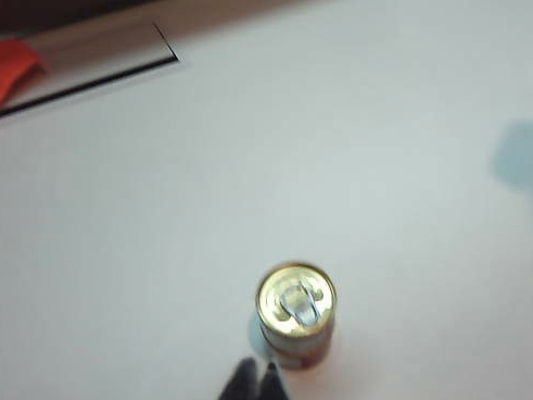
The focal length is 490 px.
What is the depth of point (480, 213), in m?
0.46
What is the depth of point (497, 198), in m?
0.47
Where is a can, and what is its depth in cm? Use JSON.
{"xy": [296, 296], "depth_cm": 32.8}
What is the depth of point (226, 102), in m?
0.56
